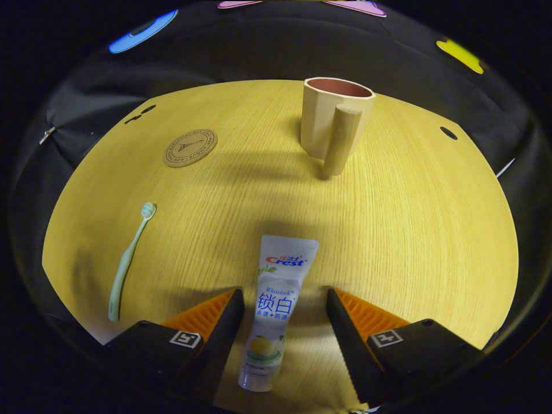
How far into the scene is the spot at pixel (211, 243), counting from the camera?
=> 6.7 inches
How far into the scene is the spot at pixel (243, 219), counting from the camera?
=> 7.2 inches
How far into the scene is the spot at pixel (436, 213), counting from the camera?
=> 6.7 inches
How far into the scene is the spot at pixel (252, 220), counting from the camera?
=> 7.1 inches
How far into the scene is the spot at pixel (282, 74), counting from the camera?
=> 15.6 inches
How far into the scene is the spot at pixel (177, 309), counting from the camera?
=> 5.3 inches
